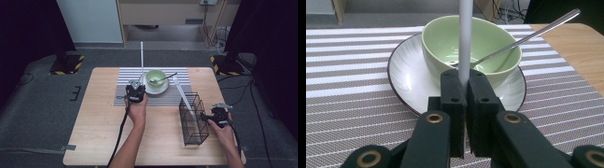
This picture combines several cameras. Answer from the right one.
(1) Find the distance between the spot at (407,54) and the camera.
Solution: The estimated depth of the spot at (407,54) from the camera is 285 mm.
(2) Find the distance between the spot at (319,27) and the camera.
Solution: The estimated depth of the spot at (319,27) from the camera is 1245 mm.
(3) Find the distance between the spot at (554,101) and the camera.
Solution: The estimated depth of the spot at (554,101) from the camera is 303 mm.
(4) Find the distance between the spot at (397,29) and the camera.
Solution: The estimated depth of the spot at (397,29) from the camera is 359 mm.
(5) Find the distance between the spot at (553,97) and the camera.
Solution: The estimated depth of the spot at (553,97) from the camera is 307 mm.
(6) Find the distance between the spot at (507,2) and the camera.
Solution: The estimated depth of the spot at (507,2) from the camera is 1822 mm.
